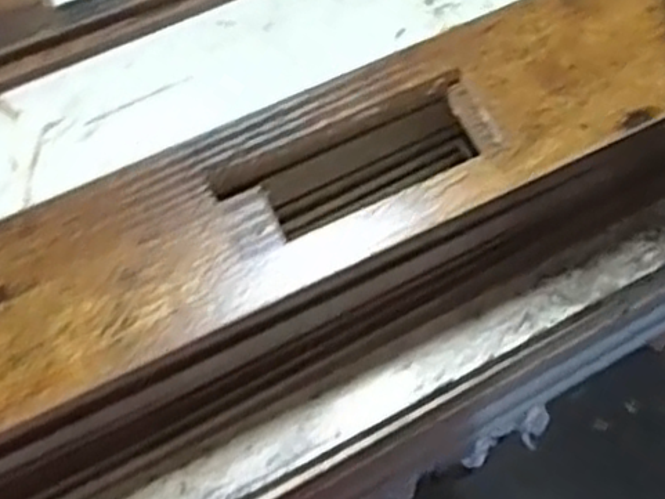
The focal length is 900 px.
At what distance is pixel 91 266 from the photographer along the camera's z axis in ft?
1.254

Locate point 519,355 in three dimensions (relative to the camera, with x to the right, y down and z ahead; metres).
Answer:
(0.101, 0.056, 0.490)

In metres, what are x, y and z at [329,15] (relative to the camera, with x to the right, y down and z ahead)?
(-0.002, -0.151, 0.563)

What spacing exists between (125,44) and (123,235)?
21.6 cm

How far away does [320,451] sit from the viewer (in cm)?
47.4

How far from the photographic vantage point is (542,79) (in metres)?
0.399

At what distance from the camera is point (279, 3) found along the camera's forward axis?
56.8 cm

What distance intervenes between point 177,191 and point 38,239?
60 millimetres

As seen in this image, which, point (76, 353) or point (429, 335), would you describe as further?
point (429, 335)

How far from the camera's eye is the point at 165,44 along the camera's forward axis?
1.829 ft

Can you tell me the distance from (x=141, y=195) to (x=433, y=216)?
125mm

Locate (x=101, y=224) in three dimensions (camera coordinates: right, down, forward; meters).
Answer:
(-0.097, -0.012, 0.389)

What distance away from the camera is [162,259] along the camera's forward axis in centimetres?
38.0

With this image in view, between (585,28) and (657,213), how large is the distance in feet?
0.464

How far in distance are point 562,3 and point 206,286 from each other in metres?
0.211

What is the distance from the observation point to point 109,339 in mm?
371

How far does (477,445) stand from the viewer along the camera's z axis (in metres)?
0.993

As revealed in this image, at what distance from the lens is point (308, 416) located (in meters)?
0.480

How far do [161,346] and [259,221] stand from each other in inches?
2.91
